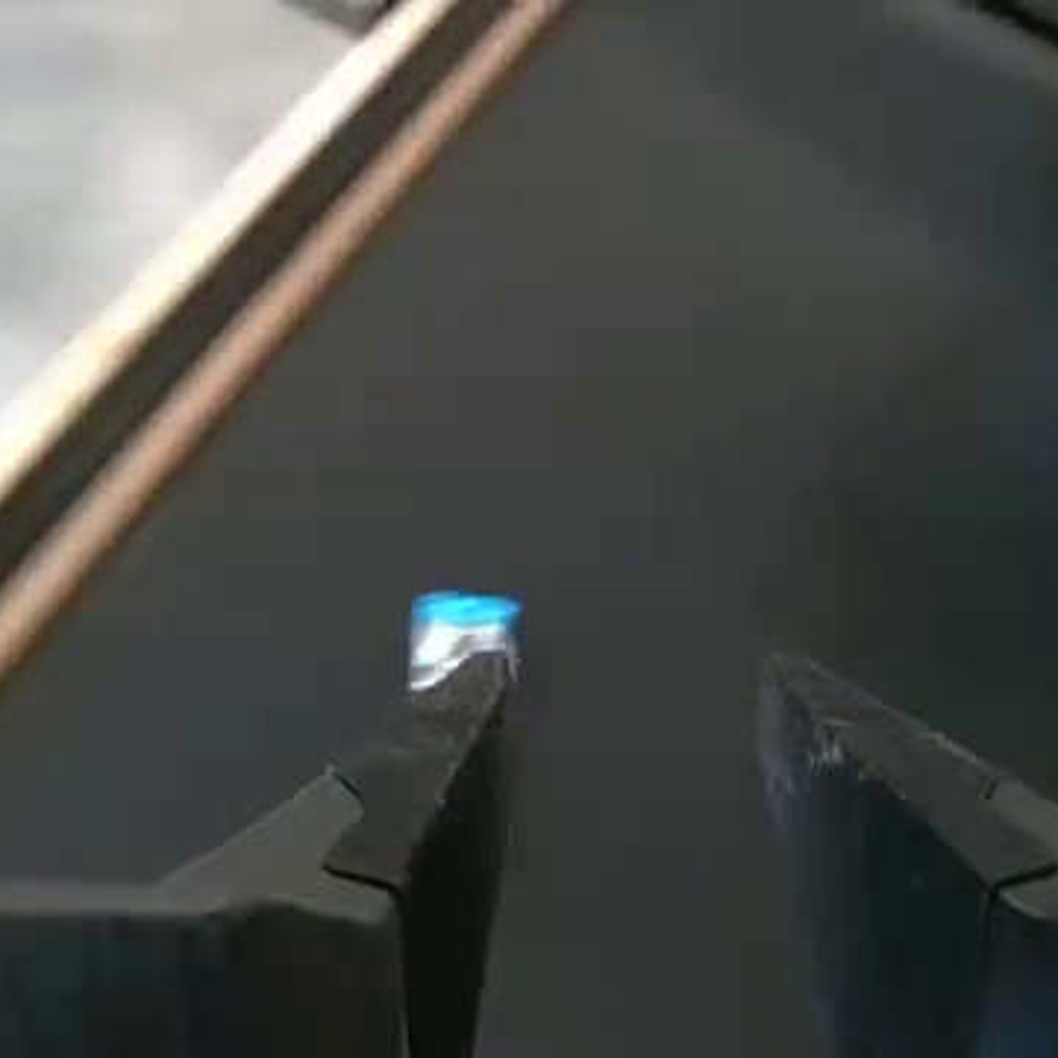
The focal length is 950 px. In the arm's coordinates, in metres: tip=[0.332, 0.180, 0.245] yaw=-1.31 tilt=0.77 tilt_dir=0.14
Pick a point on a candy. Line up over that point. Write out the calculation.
Candy: at (465, 624)
Spot straight below the gripper: (510, 873)
Error right in the picture: about -0.020 m
Error up in the picture: about 0.087 m
Picture right, in the arm's axes = (cos(yaw), sin(yaw)) = (cos(-1.31), sin(-1.31)) = (0.258, -0.966)
Picture up, in the arm's axes = (-sin(yaw), cos(yaw)) = (0.966, 0.258)
Move = error right * picture right + error up * picture up = -0.020 * (0.258, -0.966) + 0.087 * (0.966, 0.258) = (0.079, 0.042) m
Goal = tip + move = (0.332, 0.180) + (0.079, 0.042) = (0.411, 0.222) m
Length of the move = sqrt(0.079^2 + 0.042^2) = 0.089 m
Already lined up (within 0.02 m)? 0.089 >= 0.02, so no
